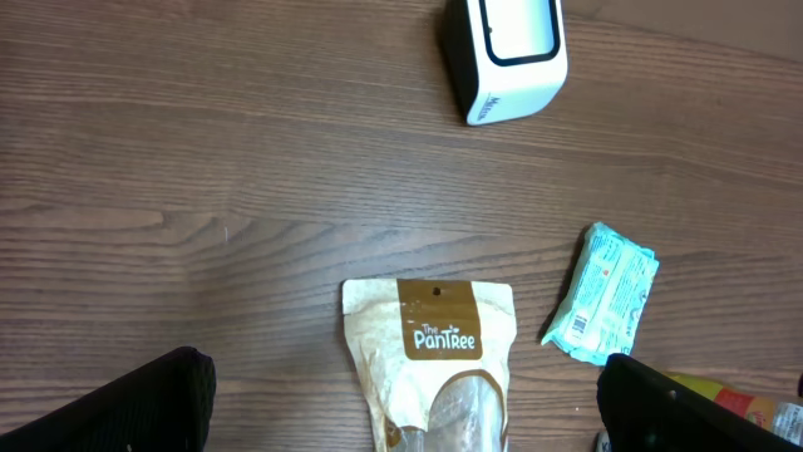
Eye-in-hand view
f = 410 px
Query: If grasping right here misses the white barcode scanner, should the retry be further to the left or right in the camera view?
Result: right
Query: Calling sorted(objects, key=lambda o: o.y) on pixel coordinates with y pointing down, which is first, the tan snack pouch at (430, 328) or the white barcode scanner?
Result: the white barcode scanner
